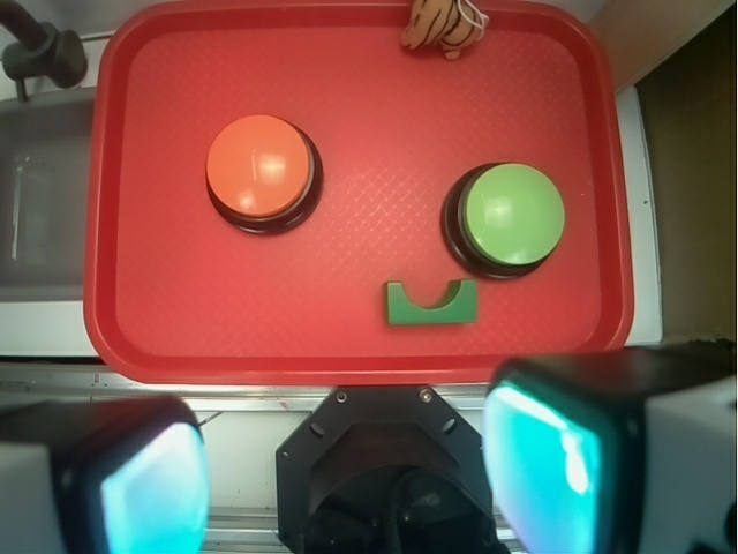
Question: distance camera the orange button at (261, 166)
(1) 39 centimeters (2) 26 centimeters
Answer: 2

Question: What's the camera's distance to the red tray at (359, 346)?
(1) 29 centimeters (2) 16 centimeters
Answer: 1

Question: Need depth of the green button at (511, 214) from the camera.
(1) 26 centimeters (2) 13 centimeters
Answer: 1

Question: How far does the spot at (67, 136) lie from the point of view of this shot?
(1) 29 centimeters (2) 63 centimeters
Answer: 1

Question: How far from the camera would you say the spot at (159, 314) is?
(1) 13 centimeters (2) 28 centimeters
Answer: 2

Question: How far does the spot at (596, 214) lie from the point of view of this shot?
(1) 53 centimeters (2) 95 centimeters (3) 30 centimeters
Answer: 3

Question: Tell me the distance between the camera and the spot at (141, 371).
(1) 42 centimeters (2) 17 centimeters (3) 27 centimeters (4) 67 centimeters
Answer: 3

